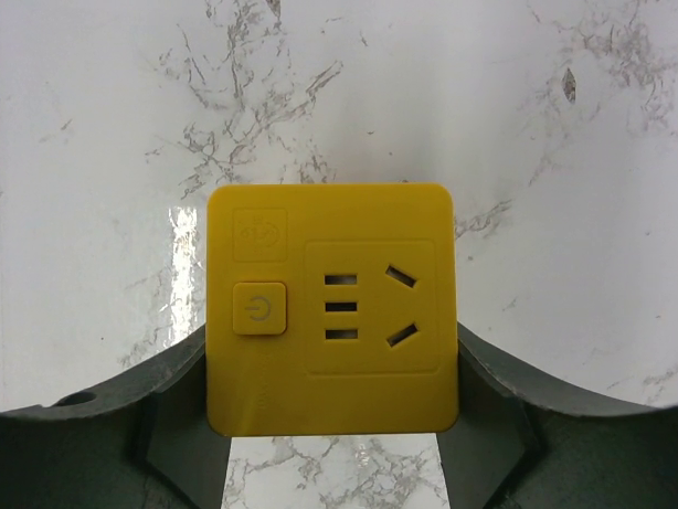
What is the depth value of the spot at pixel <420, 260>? About 4.0 inches.
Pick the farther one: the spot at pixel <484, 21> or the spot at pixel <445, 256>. The spot at pixel <484, 21> is the farther one.
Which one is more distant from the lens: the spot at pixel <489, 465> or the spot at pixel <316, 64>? The spot at pixel <316, 64> is the farther one.
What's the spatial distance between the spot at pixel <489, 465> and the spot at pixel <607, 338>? Close to 5.8 inches.
